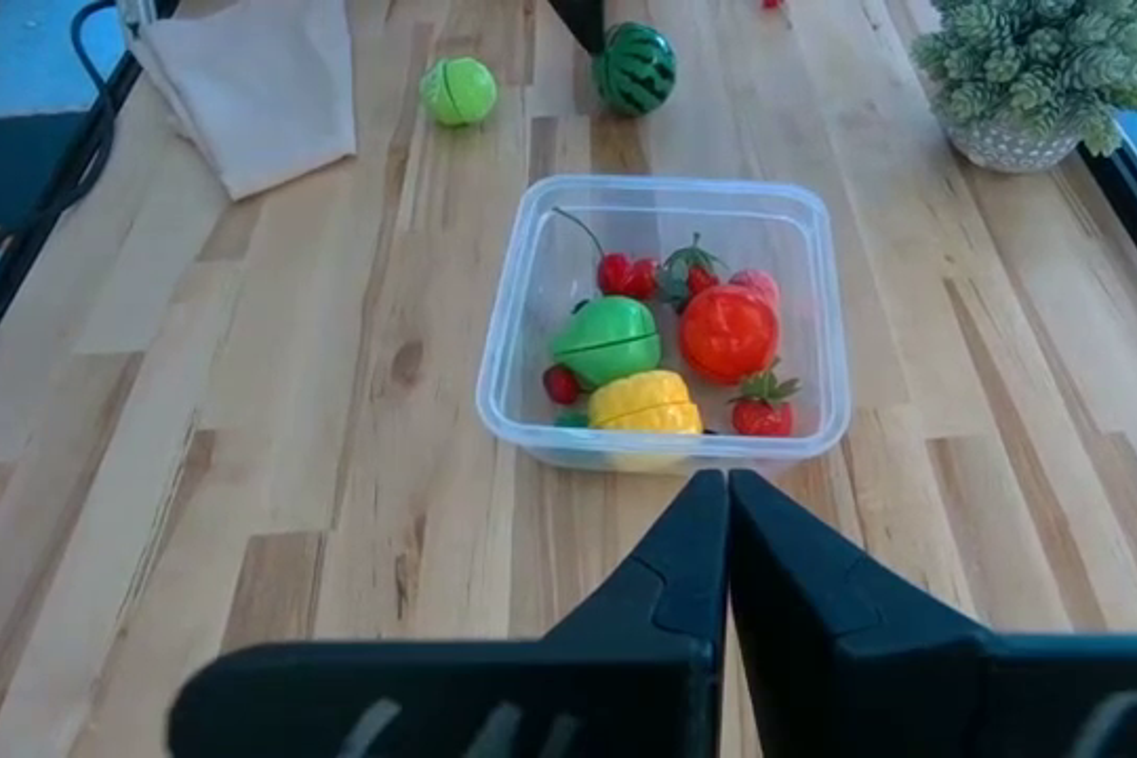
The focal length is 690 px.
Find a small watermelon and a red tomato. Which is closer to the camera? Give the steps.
Small watermelon: at (634, 64), depth ≈ 47.8 cm
Red tomato: at (727, 325), depth ≈ 36.1 cm
Compare the depths: 36.1 < 47.8
Answer: red tomato
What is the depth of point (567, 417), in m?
0.364
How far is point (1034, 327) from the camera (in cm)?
41.5
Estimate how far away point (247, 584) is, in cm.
32.7
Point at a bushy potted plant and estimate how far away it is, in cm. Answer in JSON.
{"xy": [1036, 64], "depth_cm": 40.1}
